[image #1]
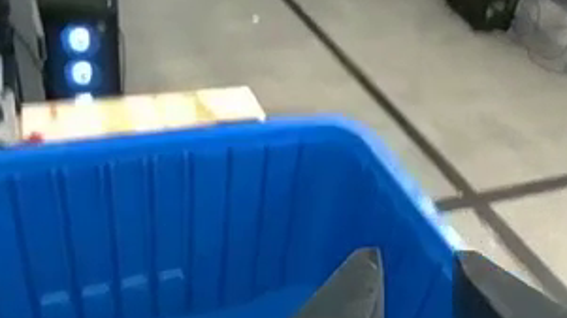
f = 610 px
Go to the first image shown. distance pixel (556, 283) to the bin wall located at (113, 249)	69.4 in
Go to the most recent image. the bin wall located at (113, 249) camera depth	21.1 in
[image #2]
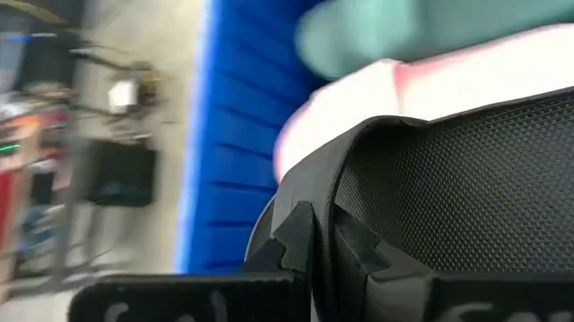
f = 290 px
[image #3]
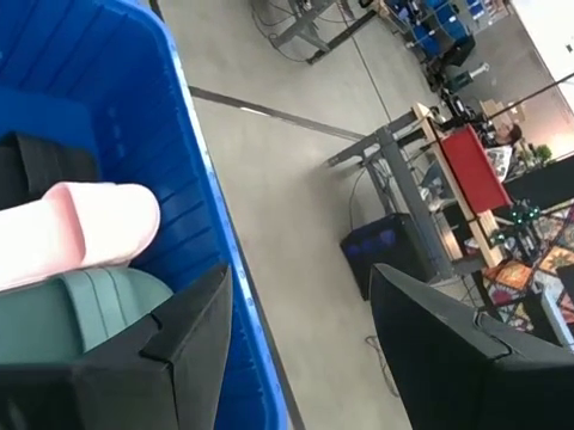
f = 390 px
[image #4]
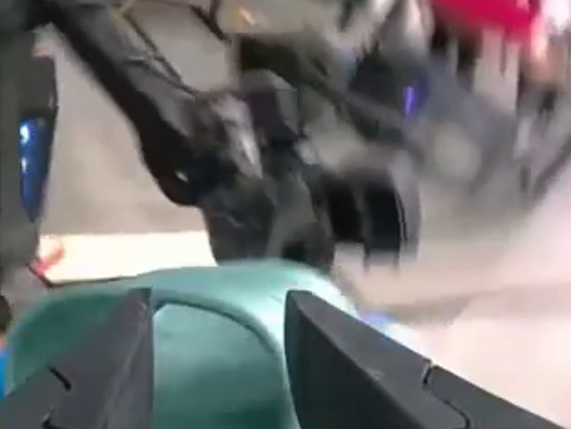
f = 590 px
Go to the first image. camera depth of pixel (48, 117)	34.0 in
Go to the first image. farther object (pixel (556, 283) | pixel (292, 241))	pixel (556, 283)
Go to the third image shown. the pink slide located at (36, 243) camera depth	14.5 in
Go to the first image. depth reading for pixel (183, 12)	130.7 in
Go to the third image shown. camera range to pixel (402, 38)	274.7 in
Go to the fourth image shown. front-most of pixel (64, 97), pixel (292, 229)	pixel (292, 229)
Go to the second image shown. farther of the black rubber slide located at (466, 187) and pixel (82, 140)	pixel (82, 140)
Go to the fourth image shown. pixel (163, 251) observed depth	35.2 in
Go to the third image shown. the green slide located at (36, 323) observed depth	13.5 in
